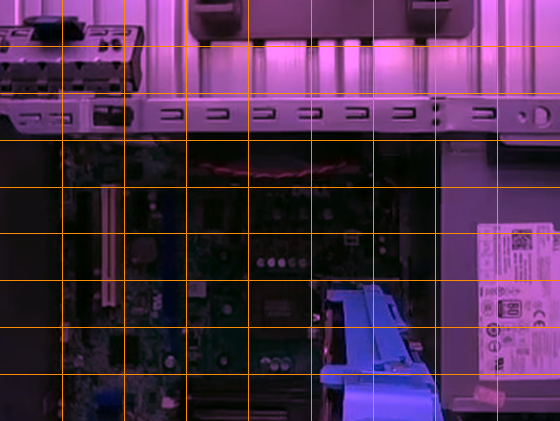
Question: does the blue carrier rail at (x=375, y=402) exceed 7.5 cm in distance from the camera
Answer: yes

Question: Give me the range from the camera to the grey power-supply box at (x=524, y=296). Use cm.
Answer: Maybe 31.4 cm.

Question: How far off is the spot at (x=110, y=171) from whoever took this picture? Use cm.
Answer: 47.5 cm from the camera.

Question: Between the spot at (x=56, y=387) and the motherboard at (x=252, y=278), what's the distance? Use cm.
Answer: roughly 16.0 cm

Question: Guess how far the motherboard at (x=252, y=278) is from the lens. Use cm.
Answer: 46.7 cm from the camera.

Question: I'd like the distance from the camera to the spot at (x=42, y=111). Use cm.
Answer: I'd estimate 31.9 cm.

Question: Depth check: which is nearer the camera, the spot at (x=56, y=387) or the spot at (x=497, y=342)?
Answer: The spot at (x=497, y=342) is the nearer one.

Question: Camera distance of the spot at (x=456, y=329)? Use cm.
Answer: It's about 31.8 cm away.

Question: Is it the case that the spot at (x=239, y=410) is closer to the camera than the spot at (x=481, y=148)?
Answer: no

